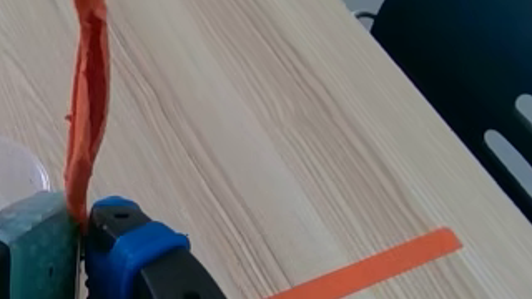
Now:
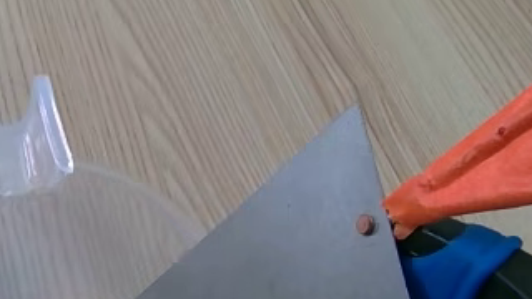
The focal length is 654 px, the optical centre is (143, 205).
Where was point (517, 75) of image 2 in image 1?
[252, 71]
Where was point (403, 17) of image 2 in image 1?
[185, 46]
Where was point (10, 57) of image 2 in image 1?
out of view
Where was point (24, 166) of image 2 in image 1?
out of view
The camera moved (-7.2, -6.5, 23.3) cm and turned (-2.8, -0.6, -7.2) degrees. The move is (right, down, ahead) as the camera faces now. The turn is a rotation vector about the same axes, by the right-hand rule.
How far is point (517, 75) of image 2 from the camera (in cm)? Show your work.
Match in image 1: (252, 71)
Lens distortion: too large to triangulate
Depth ≈ 32.3 cm
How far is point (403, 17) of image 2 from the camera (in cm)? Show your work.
Match in image 1: (185, 46)
Lens distortion: small
With the camera's turn undone = (185, 46) rotated by (2.8, 0.6, 7.2) degrees = (214, 19)
Shift in x = 214 - 403 = -189 px
Pixels from centre = 214 - 143 = 71 px
Depth = (focal length * move right - pixels from centre * move ahead) / shift = (654 * (-7.2) - 71 * 23.3) / (-189) = (-4708.8 - 1654.3) / (-189) = -6363.1 / (-189) = 33.7 cm
